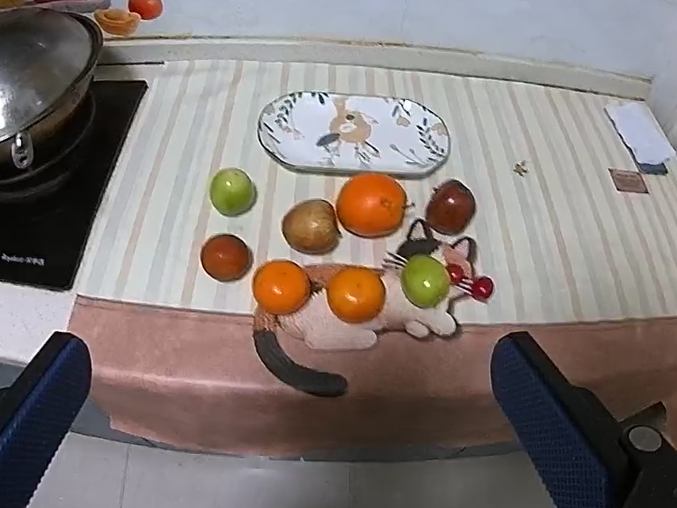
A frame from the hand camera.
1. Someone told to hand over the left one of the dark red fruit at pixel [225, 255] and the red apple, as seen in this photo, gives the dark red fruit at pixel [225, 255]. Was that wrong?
no
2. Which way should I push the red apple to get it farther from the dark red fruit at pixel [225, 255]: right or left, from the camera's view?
right
